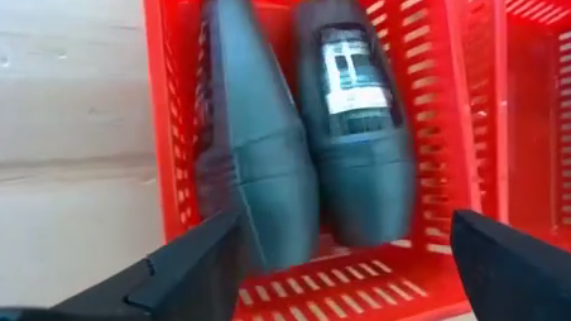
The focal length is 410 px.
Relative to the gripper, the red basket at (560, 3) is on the right.
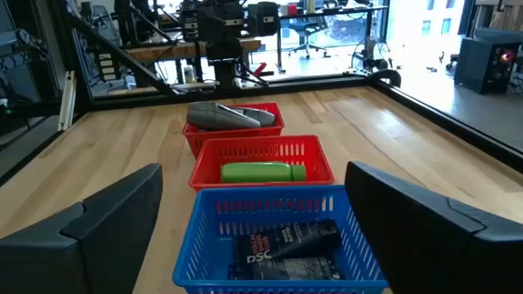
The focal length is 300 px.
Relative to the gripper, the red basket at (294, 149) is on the right.
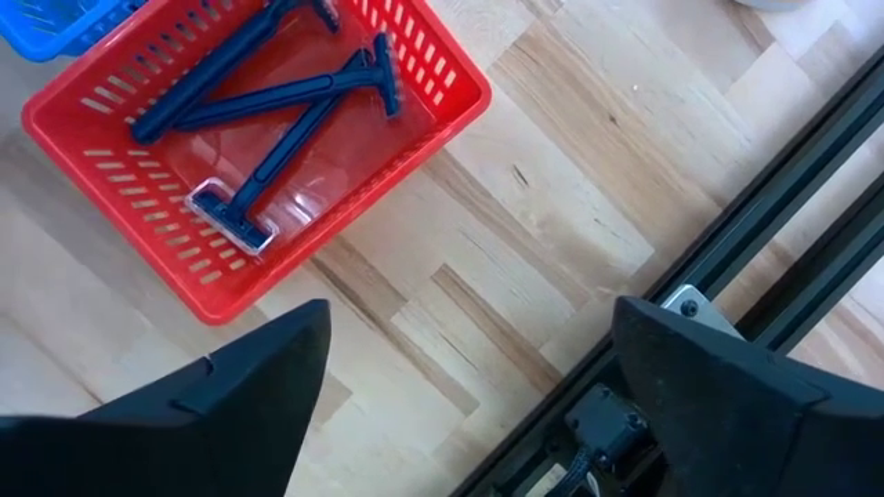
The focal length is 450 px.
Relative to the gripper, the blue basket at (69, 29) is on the left.
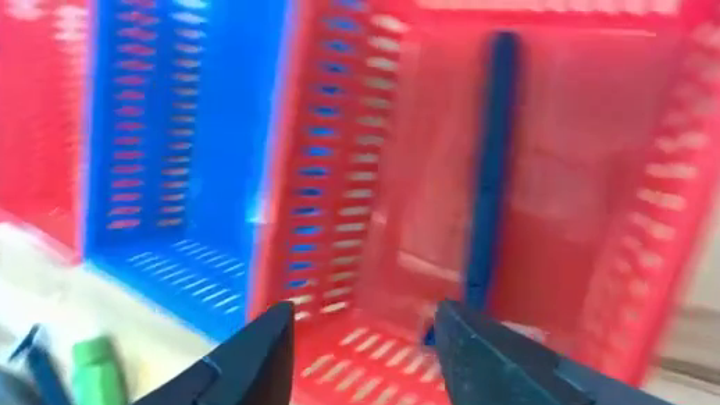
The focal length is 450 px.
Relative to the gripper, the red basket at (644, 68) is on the right.
